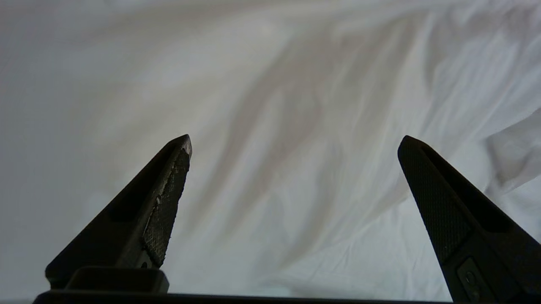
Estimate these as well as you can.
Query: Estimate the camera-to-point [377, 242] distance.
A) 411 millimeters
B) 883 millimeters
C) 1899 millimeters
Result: A
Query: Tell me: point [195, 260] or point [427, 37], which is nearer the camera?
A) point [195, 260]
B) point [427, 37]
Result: A
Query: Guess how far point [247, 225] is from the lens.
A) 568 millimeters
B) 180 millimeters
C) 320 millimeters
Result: C
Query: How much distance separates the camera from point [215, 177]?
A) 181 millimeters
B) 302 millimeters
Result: B
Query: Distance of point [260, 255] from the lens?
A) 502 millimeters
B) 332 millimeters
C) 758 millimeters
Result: B
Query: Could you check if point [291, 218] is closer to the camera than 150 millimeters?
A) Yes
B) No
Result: B
